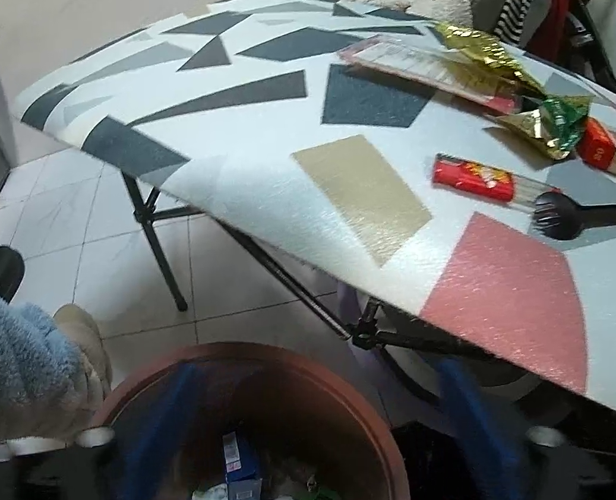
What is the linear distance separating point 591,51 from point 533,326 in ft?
3.95

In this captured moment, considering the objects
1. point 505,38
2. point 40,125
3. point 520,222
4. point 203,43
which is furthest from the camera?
point 505,38

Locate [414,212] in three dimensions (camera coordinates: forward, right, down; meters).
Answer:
(0.174, 0.052, -0.019)

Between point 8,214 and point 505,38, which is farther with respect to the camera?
point 8,214

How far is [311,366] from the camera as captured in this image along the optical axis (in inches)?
11.17

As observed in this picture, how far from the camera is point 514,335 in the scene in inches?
5.30

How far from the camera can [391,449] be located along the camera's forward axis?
23.4 cm

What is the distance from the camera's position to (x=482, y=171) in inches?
7.21

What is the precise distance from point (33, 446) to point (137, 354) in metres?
0.33

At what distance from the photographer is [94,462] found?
2.64 inches

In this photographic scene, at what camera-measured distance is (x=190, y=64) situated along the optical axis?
1.063 feet

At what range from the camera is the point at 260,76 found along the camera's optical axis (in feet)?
0.95

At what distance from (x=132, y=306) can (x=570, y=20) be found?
148.7 cm

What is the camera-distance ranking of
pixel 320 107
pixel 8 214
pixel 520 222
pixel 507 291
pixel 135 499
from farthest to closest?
1. pixel 8 214
2. pixel 320 107
3. pixel 520 222
4. pixel 507 291
5. pixel 135 499

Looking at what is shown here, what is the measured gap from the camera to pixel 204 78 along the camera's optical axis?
29.2 cm

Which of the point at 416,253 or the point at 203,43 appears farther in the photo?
the point at 203,43

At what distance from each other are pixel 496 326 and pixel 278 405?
272mm

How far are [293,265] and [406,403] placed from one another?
0.43 m

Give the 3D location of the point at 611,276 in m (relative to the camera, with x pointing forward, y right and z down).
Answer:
(0.147, 0.164, 0.012)

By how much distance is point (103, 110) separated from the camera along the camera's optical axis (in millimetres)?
265

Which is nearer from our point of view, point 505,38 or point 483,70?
point 483,70

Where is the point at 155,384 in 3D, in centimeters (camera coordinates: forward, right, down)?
(27.5, -13.0, 11.2)

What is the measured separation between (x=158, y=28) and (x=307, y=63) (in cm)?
31.5
